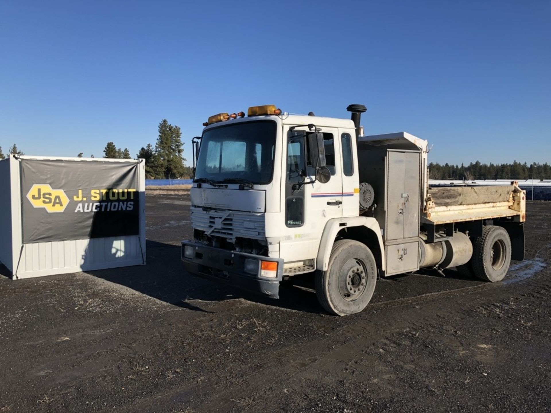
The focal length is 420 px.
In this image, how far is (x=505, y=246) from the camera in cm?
917

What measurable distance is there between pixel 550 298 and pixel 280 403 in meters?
5.85

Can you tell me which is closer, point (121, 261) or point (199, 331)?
point (199, 331)

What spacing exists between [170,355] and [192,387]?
2.70 feet

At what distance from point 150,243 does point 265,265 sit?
8.71 m

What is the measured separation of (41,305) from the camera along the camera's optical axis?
21.6 feet

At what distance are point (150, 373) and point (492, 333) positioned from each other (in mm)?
4310

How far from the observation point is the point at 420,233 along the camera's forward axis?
7574 millimetres

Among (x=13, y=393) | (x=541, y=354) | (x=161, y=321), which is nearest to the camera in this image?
(x=13, y=393)

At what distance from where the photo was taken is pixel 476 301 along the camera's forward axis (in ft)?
23.3

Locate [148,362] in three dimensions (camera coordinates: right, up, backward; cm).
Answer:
(-138, -169, -454)

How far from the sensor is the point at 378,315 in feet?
20.2

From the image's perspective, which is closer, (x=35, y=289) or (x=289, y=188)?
(x=289, y=188)

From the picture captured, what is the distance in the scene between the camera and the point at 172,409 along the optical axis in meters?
3.60

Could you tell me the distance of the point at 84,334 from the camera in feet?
17.6

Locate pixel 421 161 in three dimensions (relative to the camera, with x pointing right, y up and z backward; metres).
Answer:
(2.49, 0.76, -7.17)

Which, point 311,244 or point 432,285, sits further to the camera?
point 432,285

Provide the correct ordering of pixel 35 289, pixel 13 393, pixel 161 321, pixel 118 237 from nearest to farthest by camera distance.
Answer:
pixel 13 393 → pixel 161 321 → pixel 35 289 → pixel 118 237

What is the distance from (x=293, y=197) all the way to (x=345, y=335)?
6.21 feet

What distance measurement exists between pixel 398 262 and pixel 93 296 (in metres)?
5.16

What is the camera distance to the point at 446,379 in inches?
165

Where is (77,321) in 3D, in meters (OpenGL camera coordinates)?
(-2.77, -1.61, -5.84)

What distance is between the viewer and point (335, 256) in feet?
19.1
